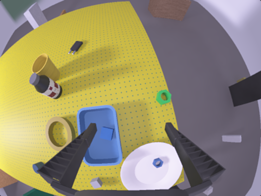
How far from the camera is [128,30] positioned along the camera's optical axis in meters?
0.358

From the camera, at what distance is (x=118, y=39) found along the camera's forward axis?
340 mm

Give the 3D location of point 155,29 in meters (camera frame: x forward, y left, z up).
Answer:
(1.483, -0.441, 1.214)

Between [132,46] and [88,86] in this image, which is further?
[132,46]

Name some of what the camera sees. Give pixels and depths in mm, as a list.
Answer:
- nut (165, 94): 287 mm
- tray (99, 146): 246 mm
- block (96, 182): 198 mm
- plate (144, 169): 235 mm
- bottle (46, 86): 197 mm
- cube (107, 133): 230 mm

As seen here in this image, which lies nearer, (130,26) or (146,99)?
(146,99)

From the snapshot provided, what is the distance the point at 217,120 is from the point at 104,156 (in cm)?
173.3

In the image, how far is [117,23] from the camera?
1.204 ft

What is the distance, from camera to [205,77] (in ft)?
4.324

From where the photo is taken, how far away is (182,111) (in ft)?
3.781

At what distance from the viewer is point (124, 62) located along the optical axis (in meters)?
0.315

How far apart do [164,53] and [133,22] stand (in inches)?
44.61

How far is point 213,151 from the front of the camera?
1.031m

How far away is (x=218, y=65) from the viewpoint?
143.5 cm

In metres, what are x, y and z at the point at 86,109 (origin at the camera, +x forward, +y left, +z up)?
(0.232, 0.110, -0.028)

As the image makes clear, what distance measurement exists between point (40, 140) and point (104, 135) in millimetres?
257

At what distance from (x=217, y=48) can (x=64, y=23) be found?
290.1 centimetres

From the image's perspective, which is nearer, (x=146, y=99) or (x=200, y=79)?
(x=146, y=99)
